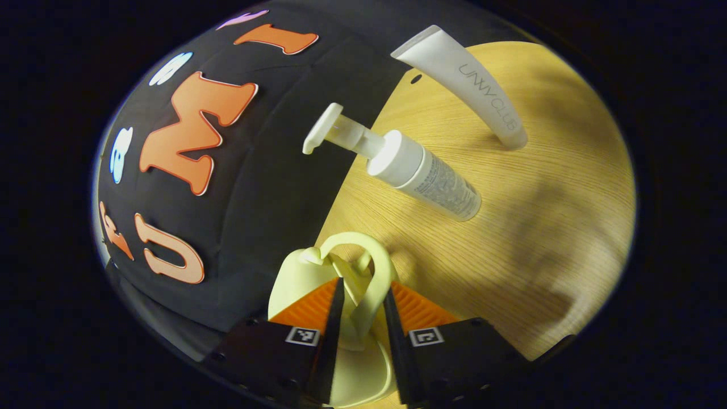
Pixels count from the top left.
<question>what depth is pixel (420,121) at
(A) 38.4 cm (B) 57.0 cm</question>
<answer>A</answer>
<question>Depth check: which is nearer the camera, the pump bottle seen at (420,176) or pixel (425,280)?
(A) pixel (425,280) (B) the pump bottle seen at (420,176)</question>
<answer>B</answer>
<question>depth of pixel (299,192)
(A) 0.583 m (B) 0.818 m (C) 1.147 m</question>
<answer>A</answer>
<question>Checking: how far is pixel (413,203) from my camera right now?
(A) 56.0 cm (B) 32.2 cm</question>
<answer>B</answer>
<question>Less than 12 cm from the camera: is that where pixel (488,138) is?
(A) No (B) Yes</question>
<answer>A</answer>
